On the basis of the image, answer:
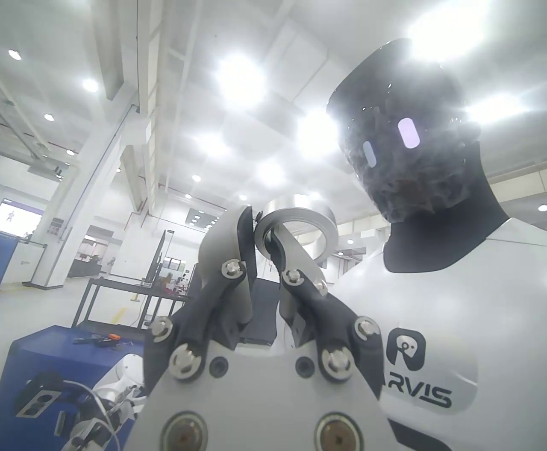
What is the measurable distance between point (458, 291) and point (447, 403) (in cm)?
8.6

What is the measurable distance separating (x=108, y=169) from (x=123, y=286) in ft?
15.276

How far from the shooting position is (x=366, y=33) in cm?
263.3

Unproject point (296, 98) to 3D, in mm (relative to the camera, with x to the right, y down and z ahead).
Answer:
(644, -2571, 4064)

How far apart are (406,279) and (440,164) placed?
128mm

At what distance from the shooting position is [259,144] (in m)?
5.445

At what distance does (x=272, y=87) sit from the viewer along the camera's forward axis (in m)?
3.994

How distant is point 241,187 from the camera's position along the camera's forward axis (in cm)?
693.4

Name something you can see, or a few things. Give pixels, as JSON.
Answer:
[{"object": "metal ring", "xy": [322, 228]}]

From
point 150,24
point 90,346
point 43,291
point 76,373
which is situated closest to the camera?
point 76,373

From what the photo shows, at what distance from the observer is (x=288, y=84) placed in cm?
385.1

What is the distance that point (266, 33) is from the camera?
333.0 centimetres

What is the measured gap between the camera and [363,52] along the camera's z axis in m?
2.856

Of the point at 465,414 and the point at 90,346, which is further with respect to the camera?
the point at 90,346

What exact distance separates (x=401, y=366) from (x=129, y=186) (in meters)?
7.775

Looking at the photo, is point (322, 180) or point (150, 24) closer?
point (150, 24)

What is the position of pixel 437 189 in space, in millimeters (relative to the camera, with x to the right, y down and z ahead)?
(189, -39, 216)

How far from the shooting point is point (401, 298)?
0.640ft
